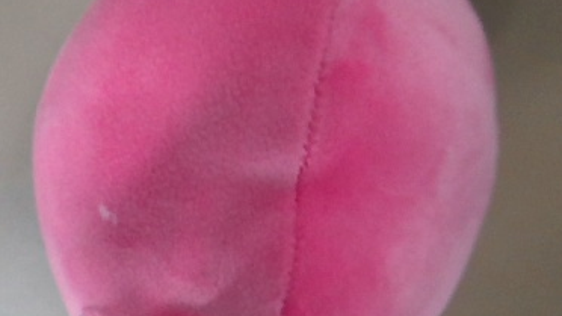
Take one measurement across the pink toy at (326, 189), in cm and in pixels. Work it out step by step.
True size ≈ 13.7 cm
Edges: (39, 219), (494, 173)
Size in pixels = sqrt((494 - 39)^2 + (219 - 173)^2) = 457 px
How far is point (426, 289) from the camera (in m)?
0.17
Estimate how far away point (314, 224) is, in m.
0.15
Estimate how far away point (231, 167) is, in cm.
15.6
